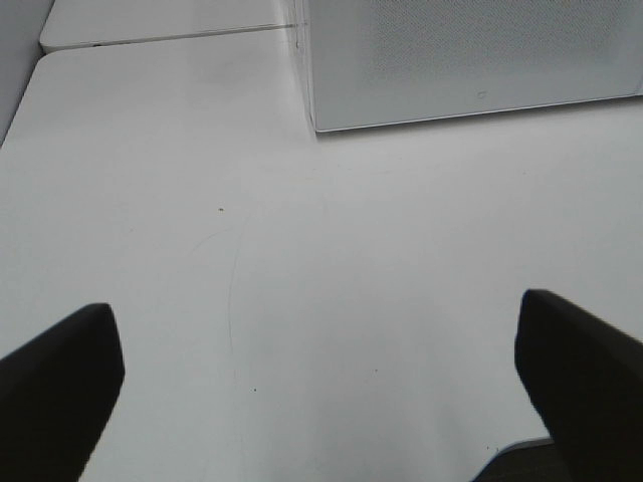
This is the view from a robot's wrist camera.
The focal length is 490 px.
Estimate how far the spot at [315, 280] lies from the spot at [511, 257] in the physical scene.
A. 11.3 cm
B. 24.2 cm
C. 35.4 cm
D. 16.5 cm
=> D.
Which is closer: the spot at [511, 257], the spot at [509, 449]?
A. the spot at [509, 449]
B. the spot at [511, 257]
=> A.
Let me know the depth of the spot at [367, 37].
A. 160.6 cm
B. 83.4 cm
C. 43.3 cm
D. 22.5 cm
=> C.
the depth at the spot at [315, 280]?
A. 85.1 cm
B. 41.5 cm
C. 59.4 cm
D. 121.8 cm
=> B.
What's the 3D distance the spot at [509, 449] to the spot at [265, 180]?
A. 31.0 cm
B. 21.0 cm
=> A.
